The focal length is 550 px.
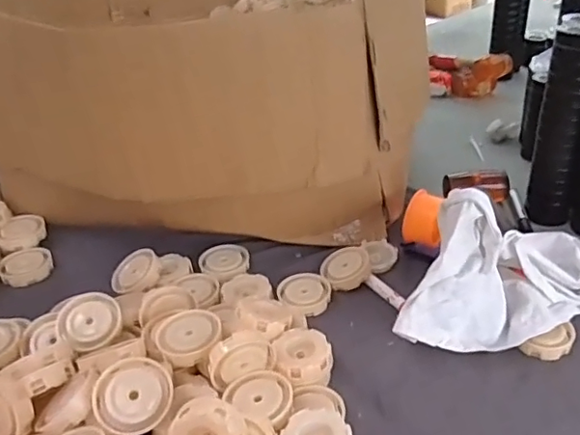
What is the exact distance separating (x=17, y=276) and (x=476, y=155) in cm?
78.0

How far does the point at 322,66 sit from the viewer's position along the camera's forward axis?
64.8 cm

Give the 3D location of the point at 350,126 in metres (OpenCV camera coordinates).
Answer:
(0.077, -0.113, 0.686)

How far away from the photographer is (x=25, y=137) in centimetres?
75.4

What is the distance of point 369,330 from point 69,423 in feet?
1.07

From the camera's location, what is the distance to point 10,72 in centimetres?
68.7

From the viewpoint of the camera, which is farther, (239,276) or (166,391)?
(239,276)

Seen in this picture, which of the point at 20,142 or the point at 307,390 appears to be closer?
the point at 307,390

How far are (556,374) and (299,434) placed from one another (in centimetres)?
28.8

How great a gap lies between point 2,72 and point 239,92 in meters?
0.28

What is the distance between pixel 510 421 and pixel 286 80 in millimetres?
445

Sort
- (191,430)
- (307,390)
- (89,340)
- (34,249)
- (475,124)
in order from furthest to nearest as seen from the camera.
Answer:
(475,124)
(34,249)
(89,340)
(307,390)
(191,430)

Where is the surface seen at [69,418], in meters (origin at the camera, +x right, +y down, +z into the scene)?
(-0.196, 0.181, 0.523)

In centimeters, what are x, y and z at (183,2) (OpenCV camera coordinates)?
(-21.2, -43.8, 115.7)

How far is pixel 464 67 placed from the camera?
49.26 inches

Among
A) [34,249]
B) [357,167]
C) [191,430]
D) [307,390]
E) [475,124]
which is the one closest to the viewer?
[191,430]

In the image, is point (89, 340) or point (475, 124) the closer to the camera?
point (89, 340)

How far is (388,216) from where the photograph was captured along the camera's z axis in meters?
0.79

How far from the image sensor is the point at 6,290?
2.561 ft

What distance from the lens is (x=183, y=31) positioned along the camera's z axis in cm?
63.5

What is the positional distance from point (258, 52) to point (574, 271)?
47.3 cm

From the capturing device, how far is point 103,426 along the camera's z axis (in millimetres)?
512

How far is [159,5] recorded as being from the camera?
1.16 metres
